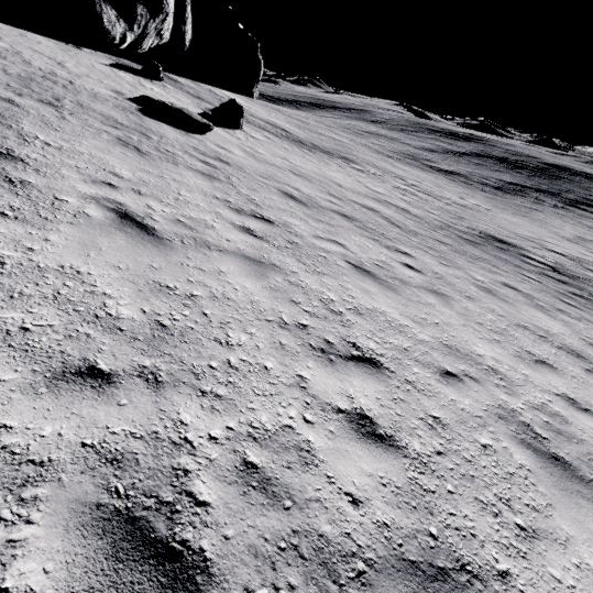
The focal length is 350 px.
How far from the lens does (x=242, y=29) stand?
34607 mm

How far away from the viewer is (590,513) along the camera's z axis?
11.4 ft

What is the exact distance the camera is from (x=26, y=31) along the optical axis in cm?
1676

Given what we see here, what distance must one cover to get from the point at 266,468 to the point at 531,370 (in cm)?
530

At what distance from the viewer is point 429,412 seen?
3853 mm

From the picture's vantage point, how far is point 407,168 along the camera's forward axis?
30.3m

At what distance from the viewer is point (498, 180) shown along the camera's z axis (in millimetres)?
37052

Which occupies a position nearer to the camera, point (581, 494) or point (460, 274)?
point (581, 494)

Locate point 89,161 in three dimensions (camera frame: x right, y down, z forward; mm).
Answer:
(-3641, -2395, 6165)

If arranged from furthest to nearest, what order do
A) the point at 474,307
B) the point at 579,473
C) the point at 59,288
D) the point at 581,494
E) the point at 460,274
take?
the point at 460,274 > the point at 474,307 > the point at 579,473 > the point at 581,494 > the point at 59,288

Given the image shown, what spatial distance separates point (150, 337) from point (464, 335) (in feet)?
16.9

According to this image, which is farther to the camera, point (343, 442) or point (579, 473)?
point (579, 473)

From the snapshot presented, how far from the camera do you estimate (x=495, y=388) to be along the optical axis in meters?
4.87

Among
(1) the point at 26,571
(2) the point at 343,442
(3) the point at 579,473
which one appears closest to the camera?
(1) the point at 26,571

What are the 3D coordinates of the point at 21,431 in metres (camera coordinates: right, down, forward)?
(-1.63, 0.80, 2.14)

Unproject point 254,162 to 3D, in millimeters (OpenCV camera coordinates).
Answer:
(-1464, -4754, 12270)

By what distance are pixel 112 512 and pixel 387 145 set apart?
43955mm

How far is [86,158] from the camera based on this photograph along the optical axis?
6195mm

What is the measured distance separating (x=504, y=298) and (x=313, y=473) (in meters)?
8.42

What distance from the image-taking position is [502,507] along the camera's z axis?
309 centimetres

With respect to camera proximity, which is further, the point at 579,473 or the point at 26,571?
the point at 579,473

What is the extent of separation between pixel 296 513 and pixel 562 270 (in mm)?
17713

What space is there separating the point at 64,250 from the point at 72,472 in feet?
8.38
